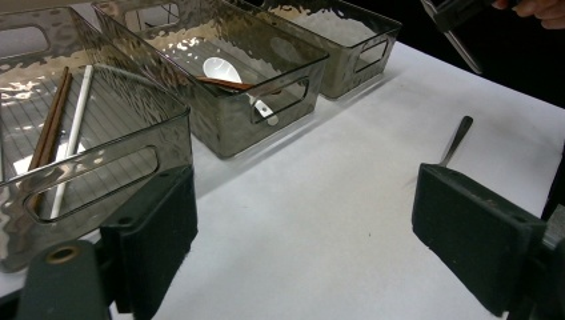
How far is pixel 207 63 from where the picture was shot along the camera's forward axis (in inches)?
14.85

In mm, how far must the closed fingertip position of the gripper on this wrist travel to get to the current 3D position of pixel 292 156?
200

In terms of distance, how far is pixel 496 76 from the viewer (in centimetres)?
60.4

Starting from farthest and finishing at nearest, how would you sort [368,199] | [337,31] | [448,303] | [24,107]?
[337,31], [24,107], [368,199], [448,303]

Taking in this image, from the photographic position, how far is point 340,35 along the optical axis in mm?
506

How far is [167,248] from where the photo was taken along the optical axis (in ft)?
0.251

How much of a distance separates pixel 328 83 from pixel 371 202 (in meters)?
0.180

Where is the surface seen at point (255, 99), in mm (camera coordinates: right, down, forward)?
(-25, -57, 268)

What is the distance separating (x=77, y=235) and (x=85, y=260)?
195 mm

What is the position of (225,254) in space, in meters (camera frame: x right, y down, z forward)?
(-0.044, 0.074, 0.228)

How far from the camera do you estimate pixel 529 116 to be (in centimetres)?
44.1

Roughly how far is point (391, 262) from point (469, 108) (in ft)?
1.045

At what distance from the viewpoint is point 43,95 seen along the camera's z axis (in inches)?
12.99

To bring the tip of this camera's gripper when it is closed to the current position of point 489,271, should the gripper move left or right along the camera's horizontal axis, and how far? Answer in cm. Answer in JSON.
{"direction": "right", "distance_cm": 4.0}

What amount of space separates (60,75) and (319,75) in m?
0.322

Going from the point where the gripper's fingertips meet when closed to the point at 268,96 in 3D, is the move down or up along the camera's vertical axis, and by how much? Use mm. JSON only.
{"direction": "up", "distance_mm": 84}

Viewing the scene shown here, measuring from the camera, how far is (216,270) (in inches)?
8.57

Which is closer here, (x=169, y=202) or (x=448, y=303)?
(x=169, y=202)

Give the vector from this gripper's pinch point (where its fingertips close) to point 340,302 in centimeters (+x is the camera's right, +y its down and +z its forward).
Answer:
(3.3, 9.7, 9.9)

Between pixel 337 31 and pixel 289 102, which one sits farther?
pixel 337 31

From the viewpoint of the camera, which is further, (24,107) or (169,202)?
(24,107)

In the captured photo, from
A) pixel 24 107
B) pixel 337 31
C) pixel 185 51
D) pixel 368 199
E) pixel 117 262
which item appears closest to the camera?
pixel 117 262

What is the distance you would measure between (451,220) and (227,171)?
231 millimetres

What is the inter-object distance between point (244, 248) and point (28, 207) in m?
0.143

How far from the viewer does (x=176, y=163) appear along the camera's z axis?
24.5 cm

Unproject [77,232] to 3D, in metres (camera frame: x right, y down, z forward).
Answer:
(-0.151, 0.053, 0.212)

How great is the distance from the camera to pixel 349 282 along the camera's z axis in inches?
8.82
